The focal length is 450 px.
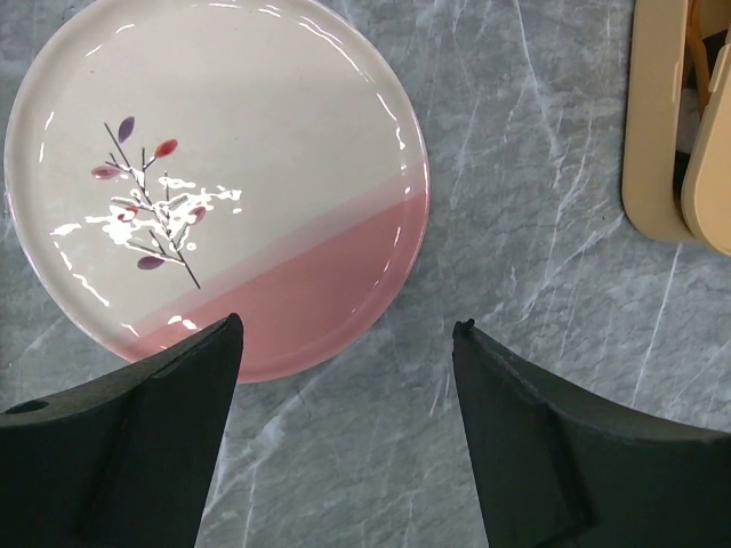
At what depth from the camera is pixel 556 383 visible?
0.093 metres

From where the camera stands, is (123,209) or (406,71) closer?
(123,209)

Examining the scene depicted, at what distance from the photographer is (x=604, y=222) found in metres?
0.305

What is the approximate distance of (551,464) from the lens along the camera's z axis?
7.2 cm

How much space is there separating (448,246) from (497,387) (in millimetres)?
184

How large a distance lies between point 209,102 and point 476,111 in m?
0.156

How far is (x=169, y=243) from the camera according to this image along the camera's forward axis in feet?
0.760

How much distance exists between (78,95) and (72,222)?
61 mm

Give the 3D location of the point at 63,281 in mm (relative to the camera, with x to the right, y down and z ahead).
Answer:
(-150, 2, 221)

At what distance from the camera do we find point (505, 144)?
28.1 centimetres

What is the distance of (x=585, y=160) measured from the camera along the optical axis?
0.296m

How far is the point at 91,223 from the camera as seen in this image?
8.72 inches

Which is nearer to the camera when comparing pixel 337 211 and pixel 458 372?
pixel 458 372

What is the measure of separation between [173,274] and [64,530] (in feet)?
0.586

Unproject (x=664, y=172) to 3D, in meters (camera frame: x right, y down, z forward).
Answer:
(0.183, -0.063, 0.270)

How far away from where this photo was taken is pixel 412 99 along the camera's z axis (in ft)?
0.864

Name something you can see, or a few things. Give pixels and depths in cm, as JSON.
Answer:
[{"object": "round cream-and-pink plate", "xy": [218, 184], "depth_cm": 23.5}, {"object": "box", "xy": [653, 127], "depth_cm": 27.6}]

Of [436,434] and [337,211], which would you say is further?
[436,434]
